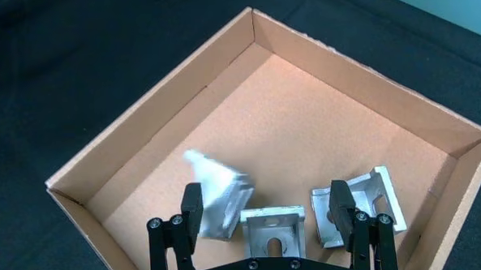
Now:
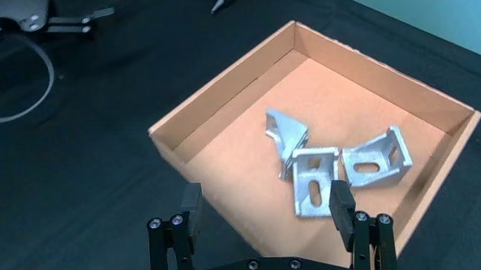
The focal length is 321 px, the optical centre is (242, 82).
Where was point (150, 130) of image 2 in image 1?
[49, 182]
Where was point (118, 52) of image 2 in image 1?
[34, 56]
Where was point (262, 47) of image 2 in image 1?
[207, 48]
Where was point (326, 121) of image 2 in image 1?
[293, 144]
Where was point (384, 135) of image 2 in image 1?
[368, 177]
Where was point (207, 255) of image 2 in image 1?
out of view
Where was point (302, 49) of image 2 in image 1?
[264, 42]
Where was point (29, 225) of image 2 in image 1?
out of view
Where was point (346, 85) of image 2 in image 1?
[321, 91]
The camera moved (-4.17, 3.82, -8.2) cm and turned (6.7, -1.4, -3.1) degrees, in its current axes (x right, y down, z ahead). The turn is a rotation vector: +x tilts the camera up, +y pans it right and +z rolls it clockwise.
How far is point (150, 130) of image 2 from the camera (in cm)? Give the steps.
In image 1: (49, 182)
Lens distortion: small
Corrected for the turn = (49, 182) rotated by (-6.7, 1.4, 3.1) degrees = (45, 212)
Shift in x = 45 - 150 = -105 px
Pixels from centre = 45 - 242 = -197 px
Depth = (focal length * move right - pixels from centre * move ahead) / shift = (321 * (-4.17) - (-197) * (-8.2)) / (-105) = (-1338.57 - 1615.4) / (-105) = -2953.97 / (-105) = 28.1 cm
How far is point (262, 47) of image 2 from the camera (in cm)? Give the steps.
In image 1: (207, 48)
Lens distortion: small
Corrected for the turn = (207, 48) rotated by (-6.7, 1.4, 3.1) degrees = (216, 84)
Shift in x = 216 - 262 = -46 px
Pixels from centre = 216 - 242 = -26 px
Depth = (focal length * move right - pixels from centre * move ahead) / shift = (321 * (-4.17) - (-26) * (-8.2)) / (-46) = (-1338.57 - 213.2) / (-46) = -1551.77 / (-46) = 33.7 cm
